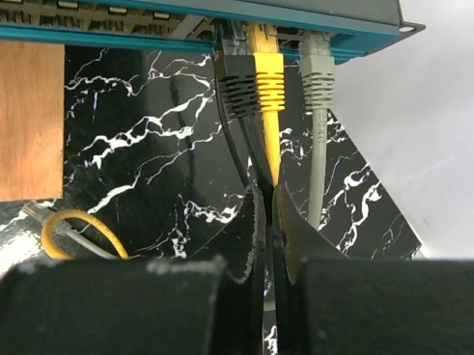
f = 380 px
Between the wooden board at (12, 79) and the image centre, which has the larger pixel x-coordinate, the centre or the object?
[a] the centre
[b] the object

a

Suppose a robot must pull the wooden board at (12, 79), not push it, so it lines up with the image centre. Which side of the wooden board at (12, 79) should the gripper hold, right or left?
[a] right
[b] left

a

